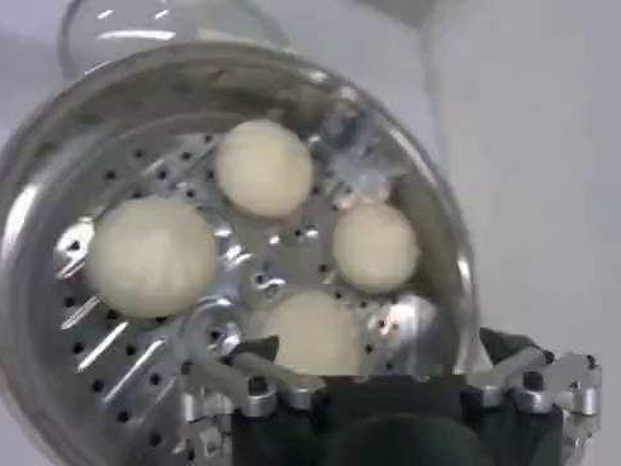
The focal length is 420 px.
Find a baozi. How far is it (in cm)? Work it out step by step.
Position in the image: (264, 167)
Opposite edges: (217, 152), (311, 184)
Apparent size = sqrt((311 - 217)^2 + (184 - 152)^2) = 99 px
Actual size ≈ 7.2 cm
Depth = focal length * actual size / apparent size = 420 * 7.2 / 99 = 30.5 cm
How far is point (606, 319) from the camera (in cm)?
43.5
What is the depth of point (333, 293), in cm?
33.9
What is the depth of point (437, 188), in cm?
33.2
